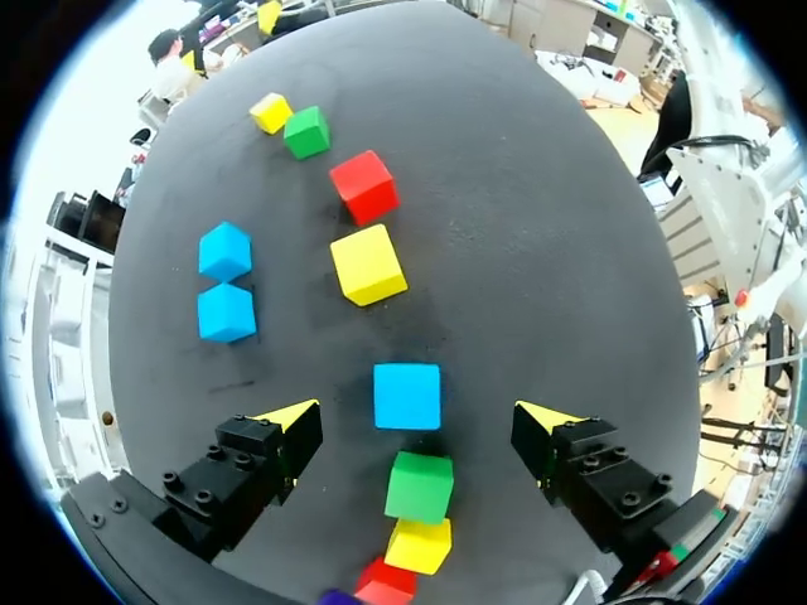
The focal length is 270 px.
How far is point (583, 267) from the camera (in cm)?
14.8
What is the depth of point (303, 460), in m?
0.085
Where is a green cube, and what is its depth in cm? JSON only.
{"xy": [419, 488], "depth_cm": 10.8}
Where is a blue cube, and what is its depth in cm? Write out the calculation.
Pixel: (409, 396)
Endpoints: (373, 397), (440, 397)
Apparent span = 440 − 373 = 67 px
Actual span ≈ 3.1 cm
Distance = focal length × actual span / apparent span = 270 × 3.1 / 67 = 12.5 cm
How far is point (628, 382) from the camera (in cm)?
13.1
